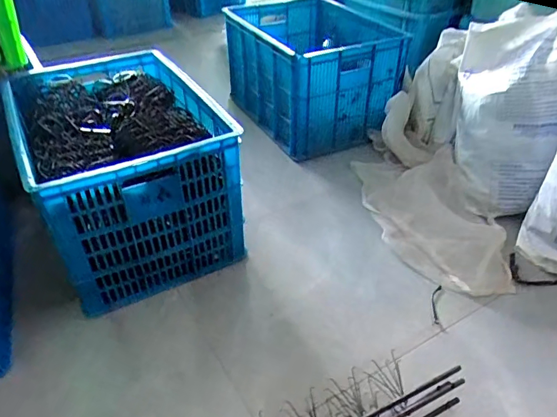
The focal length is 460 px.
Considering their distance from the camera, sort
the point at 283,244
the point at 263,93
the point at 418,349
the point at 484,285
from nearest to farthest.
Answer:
the point at 418,349, the point at 484,285, the point at 283,244, the point at 263,93

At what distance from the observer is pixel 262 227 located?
146.8cm

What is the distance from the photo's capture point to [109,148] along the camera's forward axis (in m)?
1.085

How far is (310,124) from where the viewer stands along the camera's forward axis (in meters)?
2.321

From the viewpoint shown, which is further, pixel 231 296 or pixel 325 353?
pixel 231 296

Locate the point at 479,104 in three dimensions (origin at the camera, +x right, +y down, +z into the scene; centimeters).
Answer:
(65.6, -34.0, 150.1)

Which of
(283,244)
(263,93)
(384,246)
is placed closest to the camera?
(384,246)

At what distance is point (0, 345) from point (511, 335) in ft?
3.790

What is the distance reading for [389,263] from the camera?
1.276 meters

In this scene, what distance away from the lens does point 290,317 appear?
1104 millimetres

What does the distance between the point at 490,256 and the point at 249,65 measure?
1.594 m

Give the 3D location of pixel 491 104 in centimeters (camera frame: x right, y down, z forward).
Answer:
(67.5, -32.9, 145.4)

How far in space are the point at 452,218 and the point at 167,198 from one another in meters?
0.811

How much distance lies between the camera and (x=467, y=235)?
128.3 cm

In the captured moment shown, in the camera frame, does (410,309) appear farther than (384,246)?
No

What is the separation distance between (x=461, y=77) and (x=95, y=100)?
1224 millimetres

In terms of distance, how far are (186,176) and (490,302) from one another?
81.2cm

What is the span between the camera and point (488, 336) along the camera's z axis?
1074 millimetres

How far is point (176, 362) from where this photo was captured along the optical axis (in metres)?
1.034

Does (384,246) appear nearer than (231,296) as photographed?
No

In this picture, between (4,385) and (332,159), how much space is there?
5.056 ft

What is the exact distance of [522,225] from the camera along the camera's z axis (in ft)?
4.286

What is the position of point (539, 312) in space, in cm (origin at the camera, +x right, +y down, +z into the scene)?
(63.9, 25.5, 112.2)
